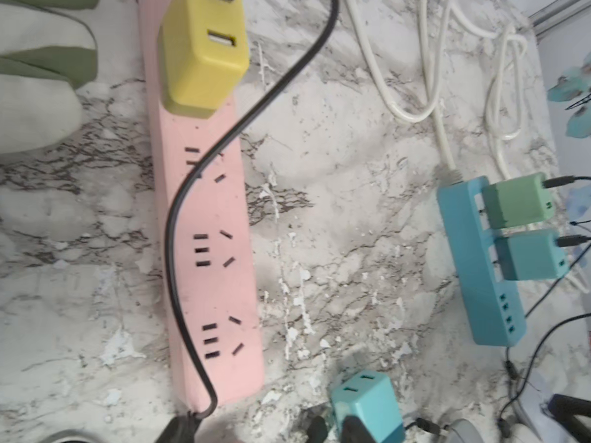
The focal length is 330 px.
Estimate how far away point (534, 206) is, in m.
0.298
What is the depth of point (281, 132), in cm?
23.7
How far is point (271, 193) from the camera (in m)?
0.226
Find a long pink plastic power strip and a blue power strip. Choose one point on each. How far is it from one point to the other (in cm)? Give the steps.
Long pink plastic power strip: at (212, 242), depth ≈ 16.8 cm
Blue power strip: at (491, 296), depth ≈ 32.1 cm
Offset in the image plane ≈ 25.2 cm
Depth offset = 32.1 − 16.8 = 15.3 cm
Straight-line distance = √(offset in the image plane² + depth offset²) = √(25.2² + 15.3²) = 29.5 cm
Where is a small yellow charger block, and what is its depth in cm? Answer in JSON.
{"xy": [202, 33], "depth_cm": 12.9}
